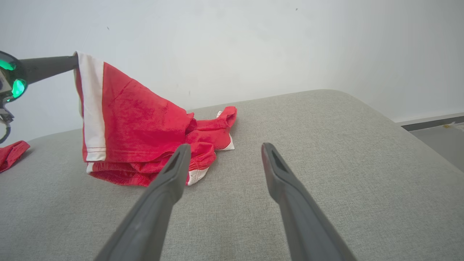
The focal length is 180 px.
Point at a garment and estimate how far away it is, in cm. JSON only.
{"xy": [137, 126], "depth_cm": 24.8}
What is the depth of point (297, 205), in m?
0.069
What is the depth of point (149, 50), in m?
0.564
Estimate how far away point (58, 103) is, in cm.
64.6
